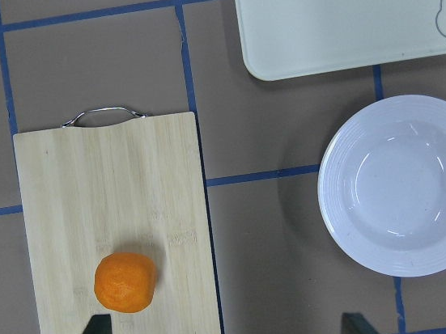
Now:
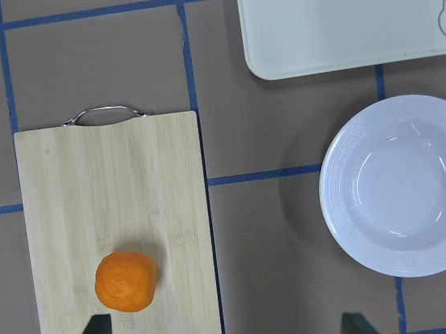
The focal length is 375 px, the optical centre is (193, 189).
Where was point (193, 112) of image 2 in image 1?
[192, 113]
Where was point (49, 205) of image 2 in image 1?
[49, 206]
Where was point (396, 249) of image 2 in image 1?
[394, 249]
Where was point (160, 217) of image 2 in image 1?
[159, 217]
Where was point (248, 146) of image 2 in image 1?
[247, 147]
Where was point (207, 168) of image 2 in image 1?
[206, 169]
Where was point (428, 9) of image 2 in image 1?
[426, 9]
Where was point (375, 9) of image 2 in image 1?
[372, 9]
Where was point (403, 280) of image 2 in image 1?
[402, 280]
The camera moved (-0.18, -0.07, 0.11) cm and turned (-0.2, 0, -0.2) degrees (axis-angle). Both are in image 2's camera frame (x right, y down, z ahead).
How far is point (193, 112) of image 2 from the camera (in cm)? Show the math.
Same point in image 1: (192, 113)
Lens distortion: small
Without the rotation = (192, 113) rotated by (0.2, 0, 0.2) degrees = (192, 112)
Disparity in x = 192 − 193 = -1 px, too small to triangulate
Estimated depth ≈ 48.7 cm
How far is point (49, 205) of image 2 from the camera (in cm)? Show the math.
Same point in image 1: (49, 206)
Lens distortion: small
Without the rotation = (49, 206) rotated by (0.2, 0, 0.2) degrees = (49, 204)
Disparity in y = 204 − 205 = -1 px, too small to triangulate
Estimated depth ≈ 50.2 cm
